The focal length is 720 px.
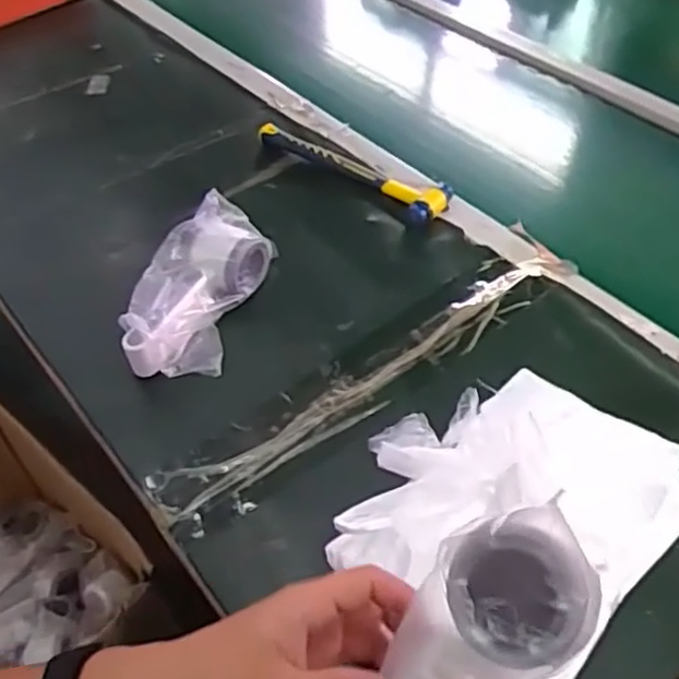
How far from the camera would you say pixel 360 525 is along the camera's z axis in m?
0.456

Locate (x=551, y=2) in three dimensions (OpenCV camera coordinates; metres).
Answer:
(0.417, -0.662, 1.413)

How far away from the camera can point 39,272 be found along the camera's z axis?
2.382ft

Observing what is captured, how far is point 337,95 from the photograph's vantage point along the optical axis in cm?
139.4

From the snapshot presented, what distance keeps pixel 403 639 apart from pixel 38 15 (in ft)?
3.526

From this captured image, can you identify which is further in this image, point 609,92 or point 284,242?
point 609,92

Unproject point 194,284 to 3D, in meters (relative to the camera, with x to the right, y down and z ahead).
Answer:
(-0.126, -0.048, 0.626)

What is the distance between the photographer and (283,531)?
0.526m

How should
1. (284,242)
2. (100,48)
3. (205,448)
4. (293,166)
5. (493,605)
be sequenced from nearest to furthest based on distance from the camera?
(493,605) < (205,448) < (284,242) < (293,166) < (100,48)

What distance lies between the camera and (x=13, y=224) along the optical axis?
75.5 cm

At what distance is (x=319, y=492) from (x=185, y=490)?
0.333 ft

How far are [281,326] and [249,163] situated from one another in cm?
25.7

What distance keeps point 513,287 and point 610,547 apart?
0.940 feet

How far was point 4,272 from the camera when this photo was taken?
2.369ft

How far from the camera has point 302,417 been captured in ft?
1.903

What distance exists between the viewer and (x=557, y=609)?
0.293 meters

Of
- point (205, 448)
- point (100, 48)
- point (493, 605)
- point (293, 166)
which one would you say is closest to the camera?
point (493, 605)

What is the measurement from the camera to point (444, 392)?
0.591 meters

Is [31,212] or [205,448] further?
[31,212]

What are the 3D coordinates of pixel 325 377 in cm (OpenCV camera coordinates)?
(-1.2, 3.2, 61.8)

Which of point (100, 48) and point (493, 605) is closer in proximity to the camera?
point (493, 605)

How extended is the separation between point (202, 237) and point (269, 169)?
207 mm

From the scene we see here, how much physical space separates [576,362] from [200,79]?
0.636m
